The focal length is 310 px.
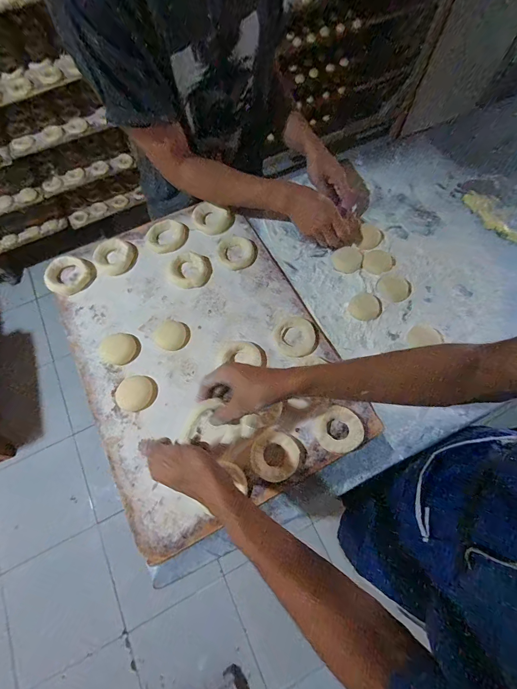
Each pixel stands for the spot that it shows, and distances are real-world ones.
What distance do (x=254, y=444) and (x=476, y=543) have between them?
0.319 m

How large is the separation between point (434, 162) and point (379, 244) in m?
0.305

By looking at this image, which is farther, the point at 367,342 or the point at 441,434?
the point at 367,342

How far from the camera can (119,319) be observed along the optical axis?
0.594 metres

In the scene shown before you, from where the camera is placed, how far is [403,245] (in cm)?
65.5

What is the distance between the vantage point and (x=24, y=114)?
1.259m

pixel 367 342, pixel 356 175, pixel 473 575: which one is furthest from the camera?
pixel 356 175

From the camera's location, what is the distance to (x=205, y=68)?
586mm

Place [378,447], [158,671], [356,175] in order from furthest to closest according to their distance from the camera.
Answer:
[158,671] > [356,175] > [378,447]

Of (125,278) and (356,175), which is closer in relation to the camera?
(125,278)

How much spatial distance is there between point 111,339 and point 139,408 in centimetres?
14.5

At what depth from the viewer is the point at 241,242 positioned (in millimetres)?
643

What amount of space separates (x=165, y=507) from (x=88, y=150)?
1.567 m

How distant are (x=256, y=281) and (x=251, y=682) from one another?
1381 millimetres

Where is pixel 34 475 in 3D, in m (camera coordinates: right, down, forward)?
(-1.008, 0.591, 1.386)

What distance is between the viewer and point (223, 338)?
22.70 inches

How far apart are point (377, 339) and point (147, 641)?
1368 millimetres

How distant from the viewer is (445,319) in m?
0.602

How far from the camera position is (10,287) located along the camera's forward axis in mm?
1674

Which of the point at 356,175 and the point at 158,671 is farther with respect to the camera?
the point at 158,671

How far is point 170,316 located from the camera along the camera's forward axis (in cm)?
59.2

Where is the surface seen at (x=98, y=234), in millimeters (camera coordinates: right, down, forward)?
(-890, -614, 1711)

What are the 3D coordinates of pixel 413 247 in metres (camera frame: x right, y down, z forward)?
(0.328, -0.207, 0.655)
